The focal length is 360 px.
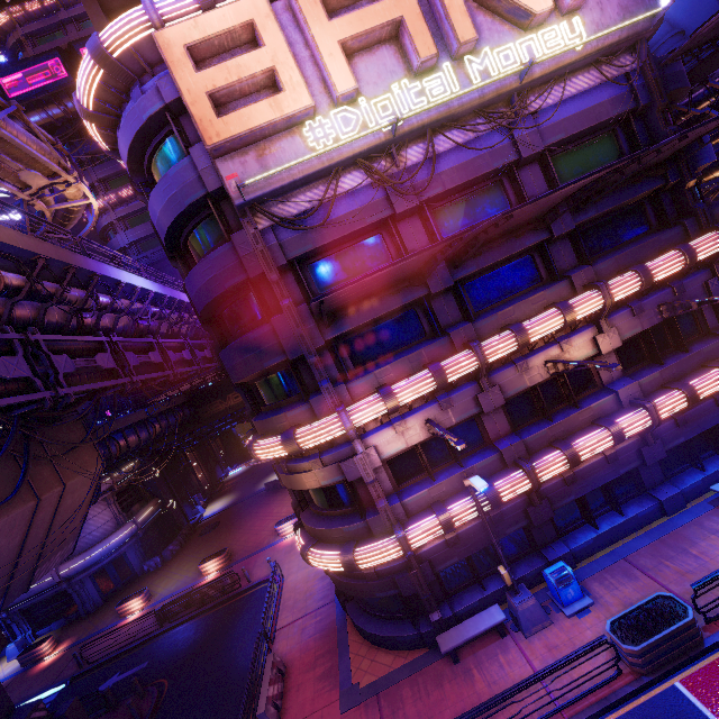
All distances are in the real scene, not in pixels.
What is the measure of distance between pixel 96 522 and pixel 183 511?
10212 millimetres

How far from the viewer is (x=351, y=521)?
1308 centimetres

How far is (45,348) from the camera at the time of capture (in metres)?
13.2

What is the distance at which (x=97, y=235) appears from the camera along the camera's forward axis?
44.6 metres

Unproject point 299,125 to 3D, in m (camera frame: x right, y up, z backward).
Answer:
(-1.84, 7.17, -11.01)

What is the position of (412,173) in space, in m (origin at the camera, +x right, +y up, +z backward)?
(1.76, 6.12, -11.84)

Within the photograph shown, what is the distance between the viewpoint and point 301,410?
1252 cm

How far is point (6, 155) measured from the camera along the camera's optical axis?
15008mm

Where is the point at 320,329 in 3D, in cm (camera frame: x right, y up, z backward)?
(-134, 103, -1239)

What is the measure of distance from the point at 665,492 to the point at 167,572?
1351 inches

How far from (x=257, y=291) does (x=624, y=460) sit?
49.5 ft

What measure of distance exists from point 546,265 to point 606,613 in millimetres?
11958

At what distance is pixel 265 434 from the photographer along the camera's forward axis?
45.3ft

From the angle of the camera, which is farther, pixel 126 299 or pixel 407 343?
pixel 126 299

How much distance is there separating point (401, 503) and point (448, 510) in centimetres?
166

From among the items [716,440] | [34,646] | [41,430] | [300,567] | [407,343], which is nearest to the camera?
[407,343]

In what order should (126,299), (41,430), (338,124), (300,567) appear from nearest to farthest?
(338,124) → (41,430) → (126,299) → (300,567)

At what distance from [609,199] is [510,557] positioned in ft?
46.5

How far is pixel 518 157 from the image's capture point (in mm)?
12867

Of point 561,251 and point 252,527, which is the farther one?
point 252,527

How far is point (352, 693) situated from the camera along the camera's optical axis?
12750 millimetres

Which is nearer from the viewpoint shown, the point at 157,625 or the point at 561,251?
the point at 561,251

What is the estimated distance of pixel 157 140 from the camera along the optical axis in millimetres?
12492
